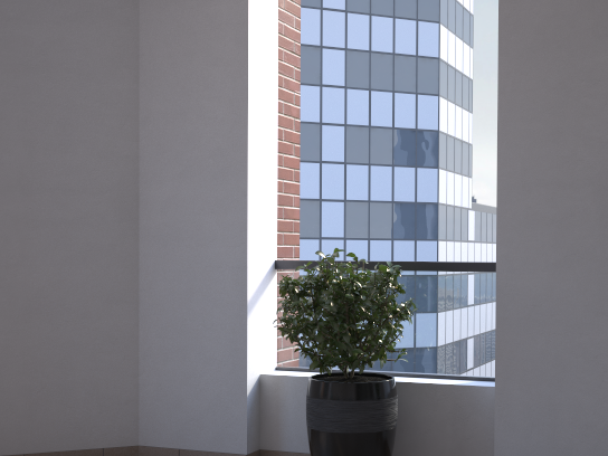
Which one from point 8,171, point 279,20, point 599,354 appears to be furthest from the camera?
point 279,20

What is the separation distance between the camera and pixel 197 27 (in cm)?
527

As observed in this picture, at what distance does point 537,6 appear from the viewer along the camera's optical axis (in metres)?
4.55

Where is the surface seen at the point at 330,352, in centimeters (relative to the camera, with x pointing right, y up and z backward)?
(12, -58, -457)

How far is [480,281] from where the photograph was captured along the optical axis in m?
4.97

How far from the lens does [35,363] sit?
5.18 m

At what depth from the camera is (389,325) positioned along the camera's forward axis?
4632mm

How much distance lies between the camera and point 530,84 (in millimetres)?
4550

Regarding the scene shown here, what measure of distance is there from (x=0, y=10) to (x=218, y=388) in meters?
2.21

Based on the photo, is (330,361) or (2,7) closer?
(330,361)

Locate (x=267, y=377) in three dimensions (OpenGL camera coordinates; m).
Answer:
(-0.19, -0.79, -5.23)

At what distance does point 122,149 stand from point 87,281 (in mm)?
723

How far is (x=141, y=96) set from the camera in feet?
17.7

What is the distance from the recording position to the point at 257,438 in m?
5.21

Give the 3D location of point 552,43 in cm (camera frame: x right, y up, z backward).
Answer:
(114, 84, -451)

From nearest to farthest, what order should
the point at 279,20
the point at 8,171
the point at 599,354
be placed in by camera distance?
the point at 599,354 < the point at 8,171 < the point at 279,20

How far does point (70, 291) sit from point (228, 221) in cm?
90

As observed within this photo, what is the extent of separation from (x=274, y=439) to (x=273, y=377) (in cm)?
33

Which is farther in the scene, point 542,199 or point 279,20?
point 279,20

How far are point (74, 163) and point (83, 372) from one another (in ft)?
3.59

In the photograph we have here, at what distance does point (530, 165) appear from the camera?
4537 millimetres

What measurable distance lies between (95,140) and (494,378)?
242 centimetres

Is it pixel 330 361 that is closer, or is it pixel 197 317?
pixel 330 361
